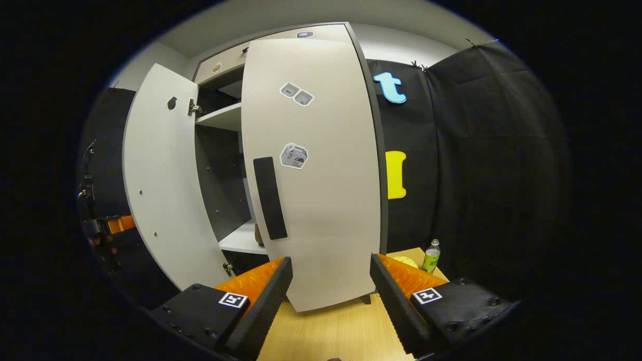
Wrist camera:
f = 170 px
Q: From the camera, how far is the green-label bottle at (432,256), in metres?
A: around 0.524 m
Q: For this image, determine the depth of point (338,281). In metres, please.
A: around 0.345 m
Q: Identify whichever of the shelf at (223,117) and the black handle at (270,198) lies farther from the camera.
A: the shelf
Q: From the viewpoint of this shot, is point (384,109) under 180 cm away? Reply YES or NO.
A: YES
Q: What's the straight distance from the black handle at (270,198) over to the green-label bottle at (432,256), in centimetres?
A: around 69.3 cm
